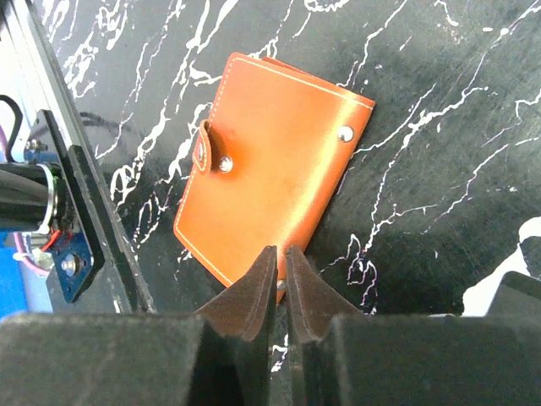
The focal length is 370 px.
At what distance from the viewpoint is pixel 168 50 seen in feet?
0.812

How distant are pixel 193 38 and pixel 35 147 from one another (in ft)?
0.840

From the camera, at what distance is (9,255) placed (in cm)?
42.7

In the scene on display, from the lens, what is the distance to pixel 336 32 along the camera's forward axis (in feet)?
0.532

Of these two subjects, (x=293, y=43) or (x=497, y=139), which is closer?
(x=497, y=139)

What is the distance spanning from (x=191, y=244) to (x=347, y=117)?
105 millimetres

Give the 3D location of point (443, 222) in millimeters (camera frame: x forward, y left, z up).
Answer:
(131, -63, -7)

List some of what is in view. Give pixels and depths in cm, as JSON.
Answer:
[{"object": "card holder", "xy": [272, 168], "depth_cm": 16.2}]

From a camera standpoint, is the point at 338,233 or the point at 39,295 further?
the point at 39,295

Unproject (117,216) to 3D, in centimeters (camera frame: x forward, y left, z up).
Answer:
(28.7, 11.7, -1.1)

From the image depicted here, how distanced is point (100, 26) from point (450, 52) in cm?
29.3

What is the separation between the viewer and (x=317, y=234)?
166mm

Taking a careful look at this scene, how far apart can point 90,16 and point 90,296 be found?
245 mm

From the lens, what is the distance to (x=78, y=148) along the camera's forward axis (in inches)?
13.22

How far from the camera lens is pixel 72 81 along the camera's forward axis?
35.0 cm

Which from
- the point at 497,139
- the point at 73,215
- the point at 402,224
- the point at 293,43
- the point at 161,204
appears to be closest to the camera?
the point at 497,139

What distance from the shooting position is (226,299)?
0.294 feet

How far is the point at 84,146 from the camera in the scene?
0.329 m
